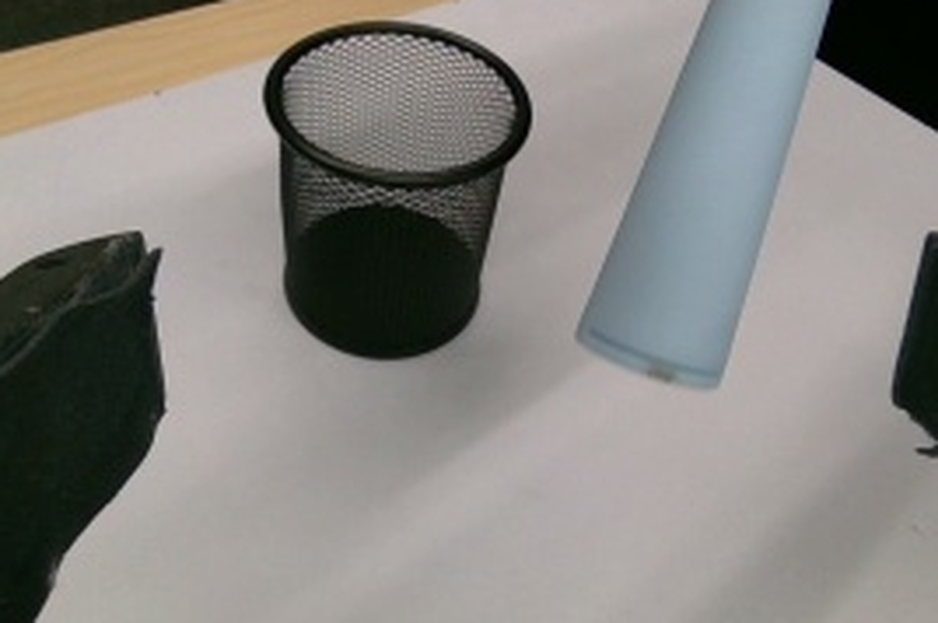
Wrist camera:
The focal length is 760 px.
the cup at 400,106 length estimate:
12.8 centimetres.
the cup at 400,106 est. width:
7.8 centimetres.
